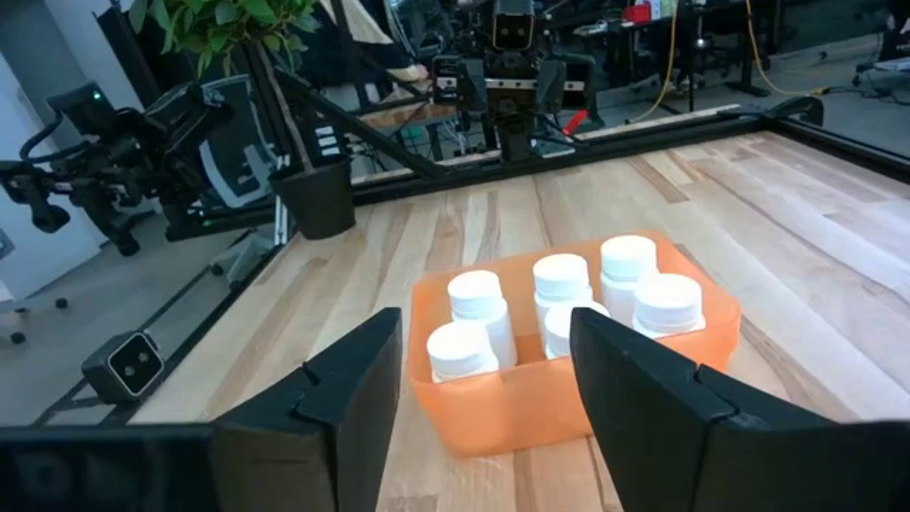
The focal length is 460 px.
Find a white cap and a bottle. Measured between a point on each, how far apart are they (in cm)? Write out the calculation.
White cap: pixel (560, 269), depth: about 26.1 cm
Bottle: pixel (475, 290), depth: about 26.9 cm
Gap across the image: about 4.9 cm
Depth gap = 26.9 - 26.1 = 0.8 cm
Distance = sqrt(gap across the image^2 + depth gap^2) = sqrt(4.9^2 + 0.8^2) = 5.0 cm
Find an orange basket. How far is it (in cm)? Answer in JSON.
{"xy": [504, 411], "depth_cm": 25.4}
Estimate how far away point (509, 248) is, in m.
0.520
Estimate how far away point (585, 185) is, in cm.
64.0
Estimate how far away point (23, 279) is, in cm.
332.6
